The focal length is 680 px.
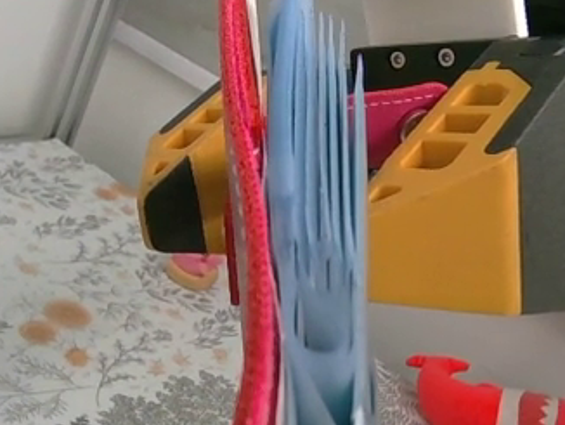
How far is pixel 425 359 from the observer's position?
2.410 ft

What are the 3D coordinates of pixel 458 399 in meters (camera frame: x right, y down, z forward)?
(0.174, 0.185, 0.667)

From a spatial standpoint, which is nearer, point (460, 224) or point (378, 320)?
point (460, 224)

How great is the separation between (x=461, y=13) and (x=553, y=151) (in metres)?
0.067

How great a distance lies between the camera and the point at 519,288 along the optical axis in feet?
0.441

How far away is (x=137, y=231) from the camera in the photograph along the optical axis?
2.564 ft

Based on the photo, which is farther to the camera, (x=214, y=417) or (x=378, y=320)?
(x=378, y=320)

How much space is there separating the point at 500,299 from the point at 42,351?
0.477 meters

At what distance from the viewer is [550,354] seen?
786 millimetres

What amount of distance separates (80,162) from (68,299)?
305 millimetres

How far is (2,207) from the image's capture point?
703mm

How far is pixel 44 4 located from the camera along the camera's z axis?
33.91 inches

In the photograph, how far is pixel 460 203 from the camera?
129mm

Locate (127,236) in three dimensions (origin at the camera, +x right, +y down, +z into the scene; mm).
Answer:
(-171, 27, 760)

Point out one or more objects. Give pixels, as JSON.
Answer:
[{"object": "red folding card holder", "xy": [246, 318]}]

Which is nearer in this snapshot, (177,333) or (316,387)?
(316,387)

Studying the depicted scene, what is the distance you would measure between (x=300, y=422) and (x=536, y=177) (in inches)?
3.42

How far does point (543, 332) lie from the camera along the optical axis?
786 mm
